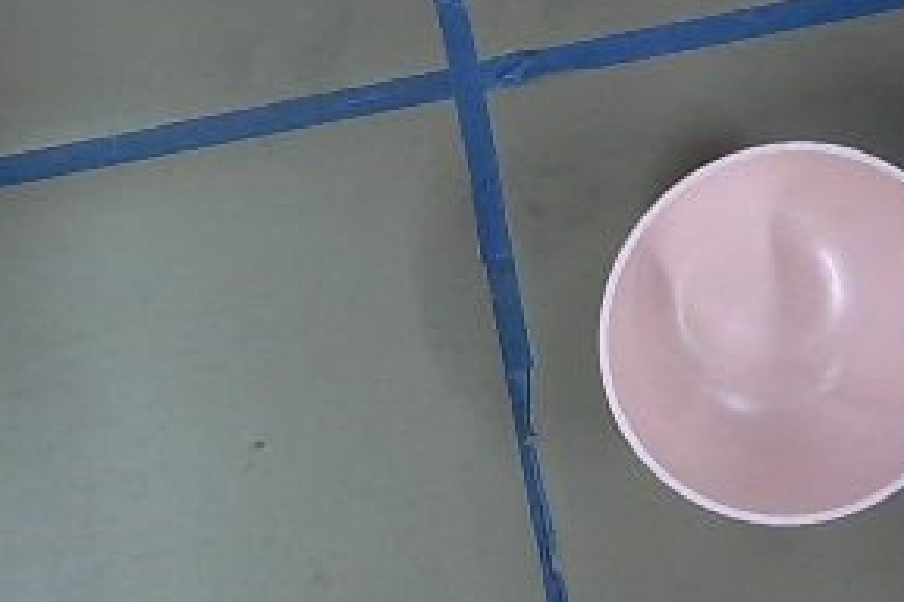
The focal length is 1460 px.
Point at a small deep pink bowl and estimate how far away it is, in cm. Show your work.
Pixel: (792, 311)
Opposite edges: (794, 142), (794, 522)
Size in the image = 522 − 142 = 380 px
True size ≈ 11.9 cm
Distance = focal length × true size ÷ size in the image = 1460 × 11.9 ÷ 380 = 45.7 cm
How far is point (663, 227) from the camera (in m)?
0.483
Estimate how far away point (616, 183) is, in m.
0.488
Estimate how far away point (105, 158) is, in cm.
47.7
